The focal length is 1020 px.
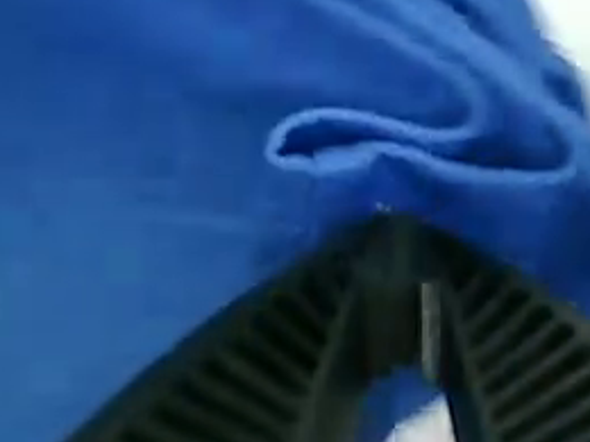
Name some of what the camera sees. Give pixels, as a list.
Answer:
- blue shirt (12, 12)

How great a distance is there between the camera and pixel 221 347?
10.7 cm

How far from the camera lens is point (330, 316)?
11.4 centimetres

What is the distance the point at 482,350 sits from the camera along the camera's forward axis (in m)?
0.104

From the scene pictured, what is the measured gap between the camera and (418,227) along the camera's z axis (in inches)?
4.92

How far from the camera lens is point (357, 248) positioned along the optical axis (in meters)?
0.122

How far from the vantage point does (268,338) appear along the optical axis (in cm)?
10.9
